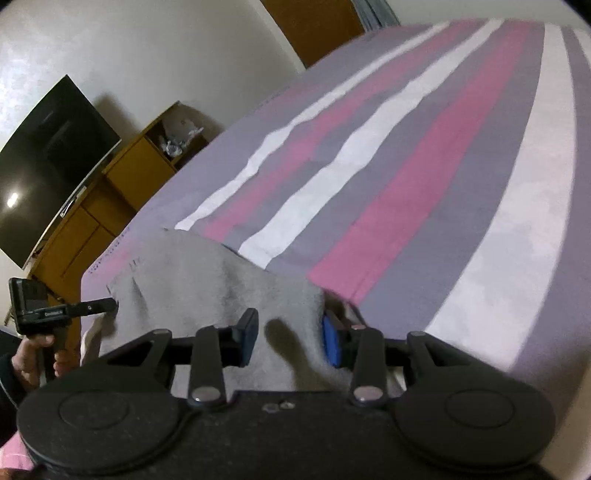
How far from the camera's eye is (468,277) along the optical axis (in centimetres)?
14.5

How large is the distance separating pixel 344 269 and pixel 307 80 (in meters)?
0.673

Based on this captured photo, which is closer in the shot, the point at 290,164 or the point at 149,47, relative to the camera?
the point at 290,164

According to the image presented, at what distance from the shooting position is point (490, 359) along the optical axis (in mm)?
109

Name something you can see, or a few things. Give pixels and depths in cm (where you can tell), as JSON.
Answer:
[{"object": "pants", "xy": [207, 281]}, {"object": "bedspread", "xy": [425, 192], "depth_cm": 20.7}, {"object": "wooden cabinet", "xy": [111, 207], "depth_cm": 133.6}, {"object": "dark television", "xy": [48, 159]}]

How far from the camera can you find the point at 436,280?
0.157m

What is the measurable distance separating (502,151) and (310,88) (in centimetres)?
53.9

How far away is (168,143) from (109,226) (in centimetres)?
64.3

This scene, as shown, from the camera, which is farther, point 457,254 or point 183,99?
point 183,99

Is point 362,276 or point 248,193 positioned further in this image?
point 248,193

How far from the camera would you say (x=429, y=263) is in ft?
0.548

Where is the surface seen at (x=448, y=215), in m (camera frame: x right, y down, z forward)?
(0.123, -0.030, 0.181)

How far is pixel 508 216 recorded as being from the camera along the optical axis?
5.84 inches

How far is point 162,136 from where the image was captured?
1532 mm

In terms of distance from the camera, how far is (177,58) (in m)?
1.489

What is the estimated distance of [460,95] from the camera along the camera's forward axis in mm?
266

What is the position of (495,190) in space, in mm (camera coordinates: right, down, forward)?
(166, -51, 167)

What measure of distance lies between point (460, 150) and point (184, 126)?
1840mm
